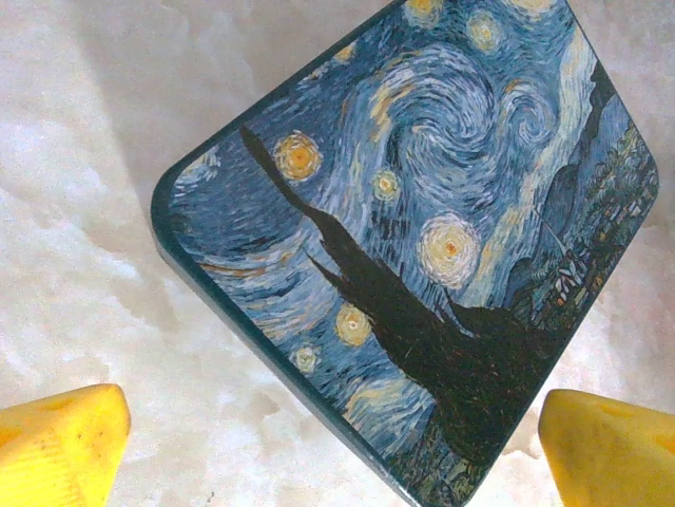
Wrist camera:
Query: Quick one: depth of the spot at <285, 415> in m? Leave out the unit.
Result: 0.18
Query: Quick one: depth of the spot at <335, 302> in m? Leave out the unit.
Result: 0.11
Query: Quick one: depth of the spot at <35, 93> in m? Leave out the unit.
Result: 0.15
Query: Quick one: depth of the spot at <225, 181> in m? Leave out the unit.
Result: 0.10
